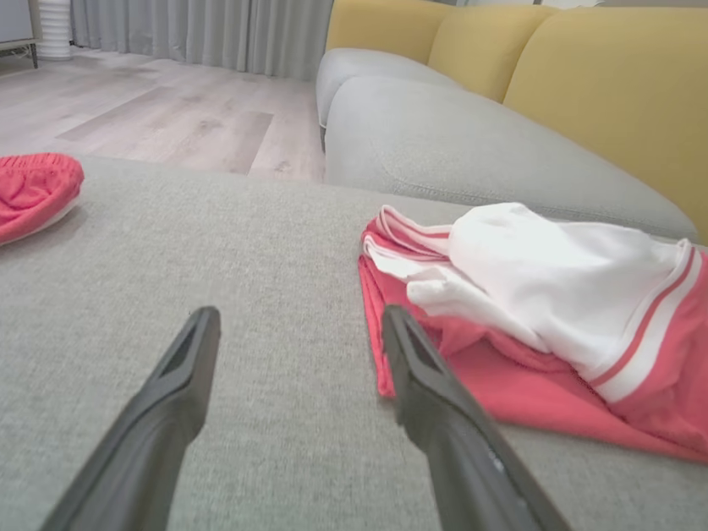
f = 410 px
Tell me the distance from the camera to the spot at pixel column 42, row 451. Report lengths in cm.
13.6cm.
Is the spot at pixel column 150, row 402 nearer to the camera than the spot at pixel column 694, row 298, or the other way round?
The spot at pixel column 150, row 402.
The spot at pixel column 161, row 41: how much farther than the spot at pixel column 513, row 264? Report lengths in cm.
303.1cm.
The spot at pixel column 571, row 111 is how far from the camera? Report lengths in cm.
120.5cm.
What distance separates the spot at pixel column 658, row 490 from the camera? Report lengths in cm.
18.5cm.
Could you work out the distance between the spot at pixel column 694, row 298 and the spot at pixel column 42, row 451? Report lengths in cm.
29.9cm.
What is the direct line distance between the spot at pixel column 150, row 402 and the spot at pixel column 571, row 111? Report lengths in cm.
136.5cm.
